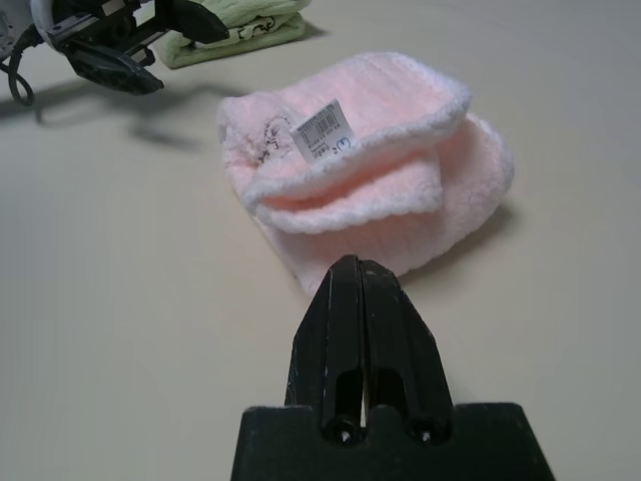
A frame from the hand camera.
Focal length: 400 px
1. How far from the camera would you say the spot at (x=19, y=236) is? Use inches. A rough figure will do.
9 inches.
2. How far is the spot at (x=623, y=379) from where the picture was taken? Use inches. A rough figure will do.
6 inches.
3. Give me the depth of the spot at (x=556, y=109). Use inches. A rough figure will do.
13 inches.
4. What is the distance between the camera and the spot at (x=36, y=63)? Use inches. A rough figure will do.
16 inches.
